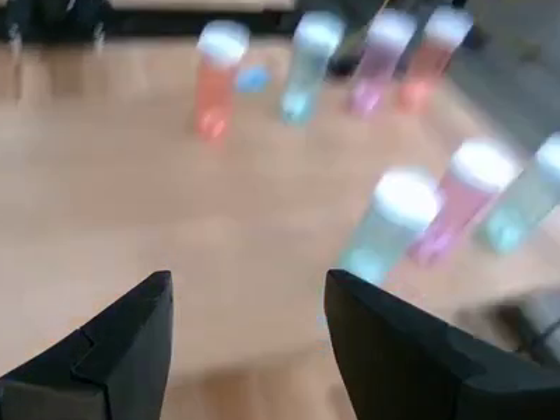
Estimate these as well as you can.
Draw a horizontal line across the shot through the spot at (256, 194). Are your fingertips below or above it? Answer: below
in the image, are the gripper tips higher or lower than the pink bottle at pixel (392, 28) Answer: lower
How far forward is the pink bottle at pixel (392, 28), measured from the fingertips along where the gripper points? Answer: 8.7 in
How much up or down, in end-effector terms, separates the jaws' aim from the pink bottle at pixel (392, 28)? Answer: up 2.5 in
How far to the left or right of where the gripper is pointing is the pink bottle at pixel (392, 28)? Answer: right 4.2 in
